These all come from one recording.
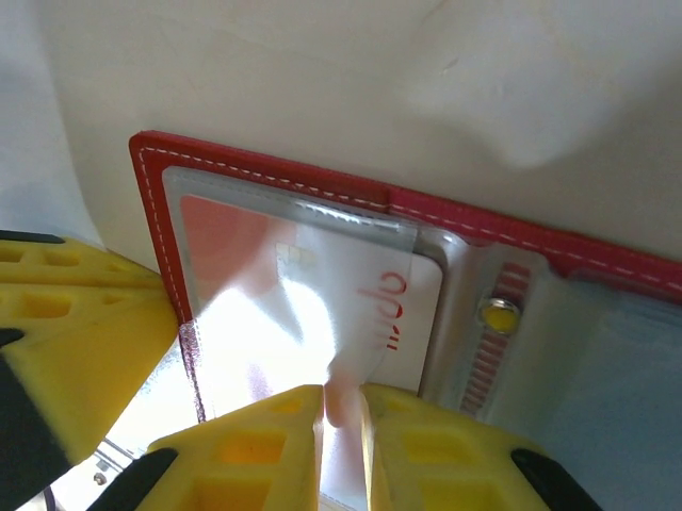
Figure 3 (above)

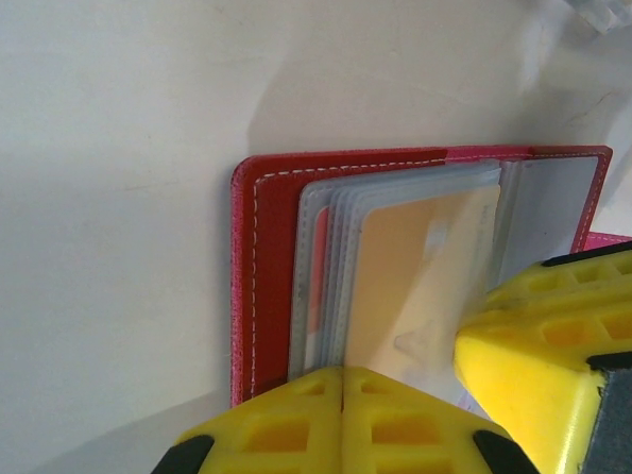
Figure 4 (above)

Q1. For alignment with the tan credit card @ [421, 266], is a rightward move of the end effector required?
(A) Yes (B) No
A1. (A) Yes

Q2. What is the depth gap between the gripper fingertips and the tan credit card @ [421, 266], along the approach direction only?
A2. 0.018 metres.

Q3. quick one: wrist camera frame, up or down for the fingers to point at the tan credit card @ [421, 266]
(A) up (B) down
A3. (A) up

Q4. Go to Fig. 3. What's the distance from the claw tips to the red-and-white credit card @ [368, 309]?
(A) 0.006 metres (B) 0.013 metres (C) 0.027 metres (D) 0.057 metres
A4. (C) 0.027 metres

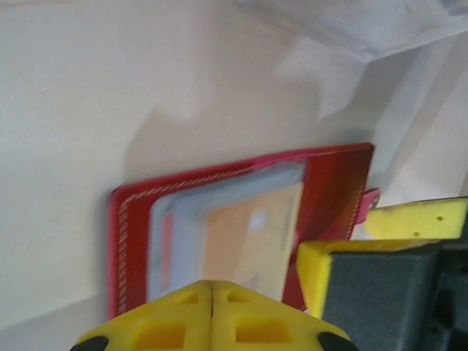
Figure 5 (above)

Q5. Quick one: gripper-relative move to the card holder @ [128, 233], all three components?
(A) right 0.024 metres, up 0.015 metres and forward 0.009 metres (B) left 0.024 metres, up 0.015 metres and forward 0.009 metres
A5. (B) left 0.024 metres, up 0.015 metres and forward 0.009 metres

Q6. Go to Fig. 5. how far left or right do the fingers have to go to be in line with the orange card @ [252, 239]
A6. Right 0.016 metres.

